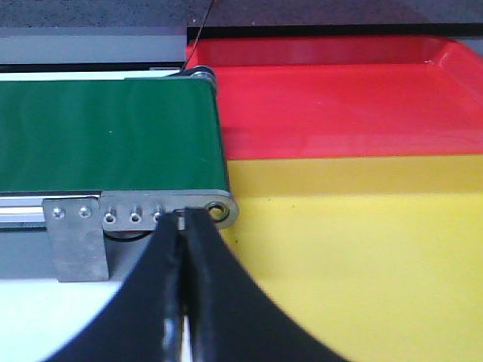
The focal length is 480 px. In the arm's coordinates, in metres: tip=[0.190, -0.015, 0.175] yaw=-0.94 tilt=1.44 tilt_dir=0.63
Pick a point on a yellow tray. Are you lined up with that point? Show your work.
Yellow tray: pixel (357, 236)
Going straight down, the gripper lands: below the picture
Gap right in the picture ≈ 0.118 m
Gap up in the picture ≈ 0.175 m
Picture right, in the arm's axes = (cos(yaw), sin(yaw)) = (cos(-0.94), sin(-0.94)) = (0.590, -0.808)
Picture up, in the arm's axes = (-sin(yaw), cos(yaw)) = (0.808, 0.590)
Move = gap right × picture right + gap up × picture up = 0.118 × (0.590, -0.808) + 0.175 × (0.808, 0.590) = (0.211, 0.008) m
Target = tip + move = (0.190, -0.015) + (0.211, 0.008) = (0.401, -0.007) m
Distance to move = √(0.211² + 0.008²) = 0.211 m
Lined up (within 0.02 m)? 0.211 ≥ 0.02, so no
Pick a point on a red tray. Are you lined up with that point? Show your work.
Red tray: pixel (338, 95)
Going straight down, the gripper lands: below the picture
Gap right in the picture ≈ 0.166 m
Gap up in the picture ≈ 0.388 m
Picture right, in the arm's axes = (cos(yaw), sin(yaw)) = (cos(-0.94), sin(-0.94)) = (0.590, -0.808)
Picture up, in the arm's axes = (-sin(yaw), cos(yaw)) = (0.808, 0.590)
Move = gap right × picture right + gap up × picture up = 0.166 × (0.590, -0.808) + 0.388 × (0.808, 0.590) = (0.411, 0.095) m
Target = tip + move = (0.190, -0.015) + (0.411, 0.095) = (0.601, 0.080) m
Distance to move = √(0.411² + 0.095²) = 0.422 m
Lined up (within 0.02 m)? 0.422 ≥ 0.02, so no
